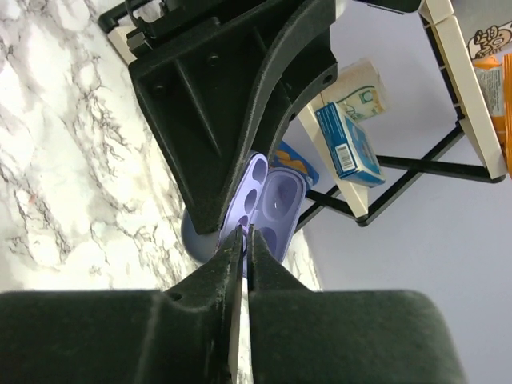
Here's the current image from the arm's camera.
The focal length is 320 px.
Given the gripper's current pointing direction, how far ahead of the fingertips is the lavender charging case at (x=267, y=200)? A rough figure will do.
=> 3 centimetres
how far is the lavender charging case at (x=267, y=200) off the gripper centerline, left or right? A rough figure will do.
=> 1 centimetre to the right
